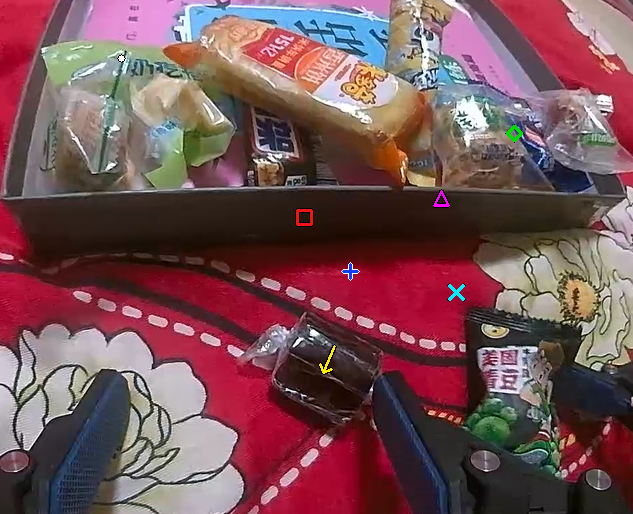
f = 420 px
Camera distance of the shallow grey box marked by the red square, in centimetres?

14.1 cm

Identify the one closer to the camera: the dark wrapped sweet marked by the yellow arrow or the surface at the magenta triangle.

the dark wrapped sweet marked by the yellow arrow

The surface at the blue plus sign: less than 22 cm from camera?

yep

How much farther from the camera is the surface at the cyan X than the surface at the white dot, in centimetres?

4.2 cm

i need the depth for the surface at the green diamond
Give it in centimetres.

18.3 cm

